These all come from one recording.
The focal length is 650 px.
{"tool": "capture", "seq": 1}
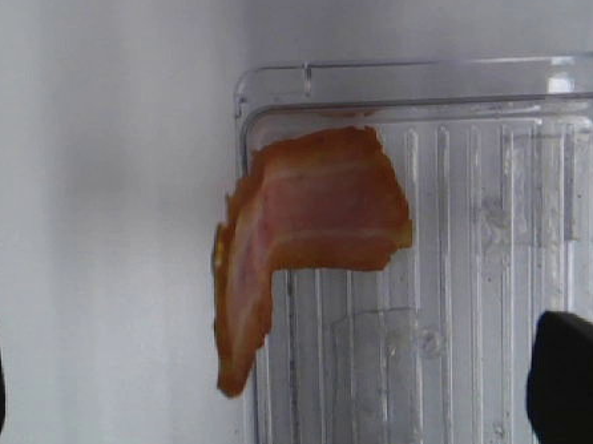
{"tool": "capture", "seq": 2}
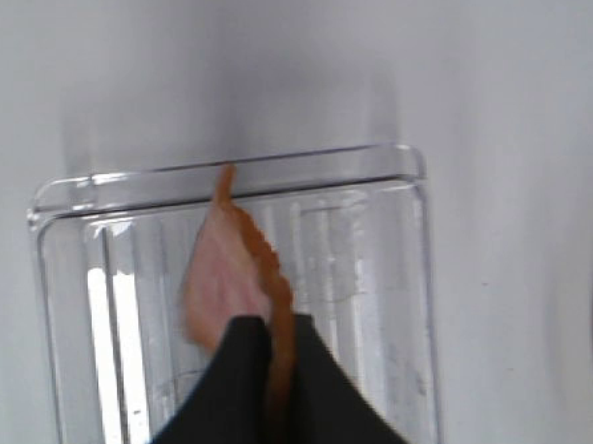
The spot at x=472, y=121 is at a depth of 28.1 cm.
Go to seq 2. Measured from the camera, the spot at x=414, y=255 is 28.3 cm away.
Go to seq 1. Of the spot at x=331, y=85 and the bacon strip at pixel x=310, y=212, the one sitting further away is the bacon strip at pixel x=310, y=212.
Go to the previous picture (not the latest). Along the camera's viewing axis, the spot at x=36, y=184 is 21.9 cm out.
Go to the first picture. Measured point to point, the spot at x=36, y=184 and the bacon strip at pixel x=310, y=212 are 9.4 cm apart.
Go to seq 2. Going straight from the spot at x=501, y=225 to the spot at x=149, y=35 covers 16.8 cm.
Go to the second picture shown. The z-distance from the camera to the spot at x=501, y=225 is 28.9 cm.
